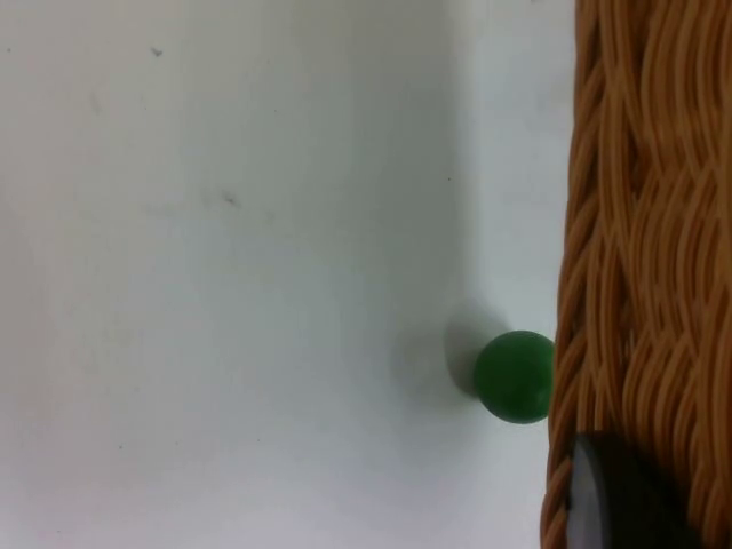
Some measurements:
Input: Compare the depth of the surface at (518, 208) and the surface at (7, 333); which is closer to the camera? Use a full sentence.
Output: Of the two, the surface at (518, 208) and the surface at (7, 333), the one nearest the camera is the surface at (7, 333).
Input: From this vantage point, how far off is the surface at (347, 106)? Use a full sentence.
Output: From the lens, the surface at (347, 106) is about 307 mm away.
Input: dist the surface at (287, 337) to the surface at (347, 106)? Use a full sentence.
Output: Taking depth into account, the surface at (287, 337) and the surface at (347, 106) are 104 mm apart.
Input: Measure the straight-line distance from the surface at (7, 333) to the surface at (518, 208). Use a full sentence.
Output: The surface at (7, 333) and the surface at (518, 208) sit about 238 mm from each other.
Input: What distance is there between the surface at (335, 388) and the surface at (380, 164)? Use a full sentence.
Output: The direct distance between the surface at (335, 388) and the surface at (380, 164) works out to 102 mm.
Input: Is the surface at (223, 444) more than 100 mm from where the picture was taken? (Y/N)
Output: Y
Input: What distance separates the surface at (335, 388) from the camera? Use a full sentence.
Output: The z-distance from the camera to the surface at (335, 388) is 306 mm.
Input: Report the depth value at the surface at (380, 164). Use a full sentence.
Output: Along the camera's viewing axis, the surface at (380, 164) is 316 mm out.
